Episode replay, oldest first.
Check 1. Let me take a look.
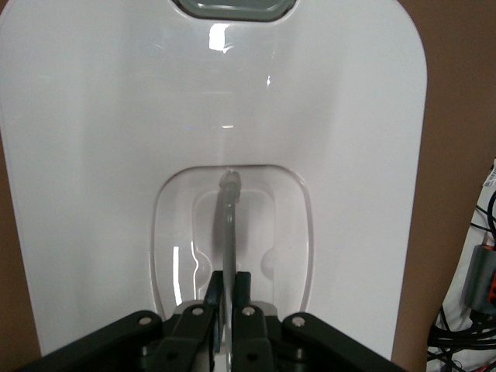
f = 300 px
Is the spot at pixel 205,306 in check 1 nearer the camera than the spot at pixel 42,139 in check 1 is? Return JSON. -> {"value": true}
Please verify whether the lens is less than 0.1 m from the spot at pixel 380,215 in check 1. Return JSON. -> {"value": false}
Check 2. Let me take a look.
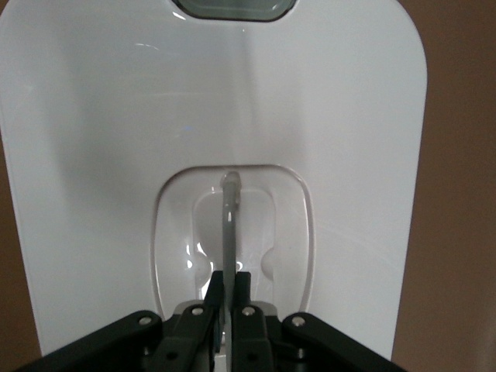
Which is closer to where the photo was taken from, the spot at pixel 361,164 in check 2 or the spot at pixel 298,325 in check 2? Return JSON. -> {"value": "spot at pixel 298,325 in check 2"}
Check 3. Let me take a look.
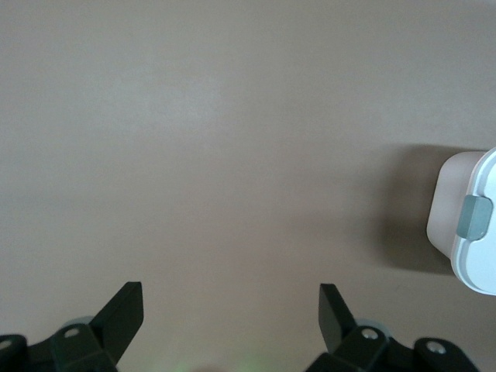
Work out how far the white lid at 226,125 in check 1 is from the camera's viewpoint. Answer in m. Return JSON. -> {"value_m": 0.187}
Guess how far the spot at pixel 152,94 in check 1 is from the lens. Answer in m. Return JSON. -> {"value_m": 0.176}
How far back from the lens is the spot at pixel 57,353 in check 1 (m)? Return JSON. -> {"value_m": 0.094}
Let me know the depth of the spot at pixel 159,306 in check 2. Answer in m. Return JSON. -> {"value_m": 0.207}
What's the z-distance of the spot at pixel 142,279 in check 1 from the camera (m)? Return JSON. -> {"value_m": 0.202}
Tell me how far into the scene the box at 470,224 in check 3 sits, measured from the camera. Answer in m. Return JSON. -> {"value_m": 0.433}
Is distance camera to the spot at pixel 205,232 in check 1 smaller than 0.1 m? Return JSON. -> {"value": false}
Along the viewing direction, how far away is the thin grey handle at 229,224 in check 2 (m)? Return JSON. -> {"value_m": 0.163}
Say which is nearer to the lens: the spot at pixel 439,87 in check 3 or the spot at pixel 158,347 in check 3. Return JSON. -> {"value": "spot at pixel 439,87 in check 3"}
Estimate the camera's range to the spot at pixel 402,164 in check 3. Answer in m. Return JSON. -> {"value_m": 0.572}
